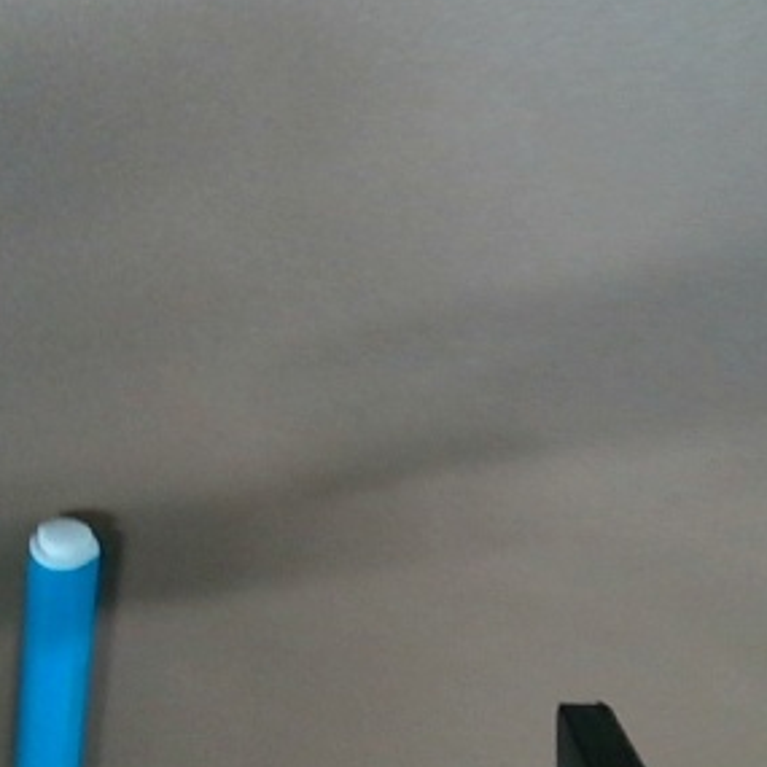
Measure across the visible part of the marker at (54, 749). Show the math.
Actual span ≈ 1.6 cm
Endpoints: (16, 747), (85, 752)
Span in the image = √((85 − 16)² + (752 − 747)²) = 69 px
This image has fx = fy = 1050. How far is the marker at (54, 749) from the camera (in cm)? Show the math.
Distance from the camera = focal length × actual span / span in the image = 1050 × 1.6 / 69 = 24.3 cm
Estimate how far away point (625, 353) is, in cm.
22.6
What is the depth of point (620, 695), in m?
0.257
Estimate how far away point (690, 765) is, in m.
0.265
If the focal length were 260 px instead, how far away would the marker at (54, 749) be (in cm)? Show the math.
Distance from the camera = focal length × actual span / span in the image = 260 × 1.6 / 69 = 6.0 cm
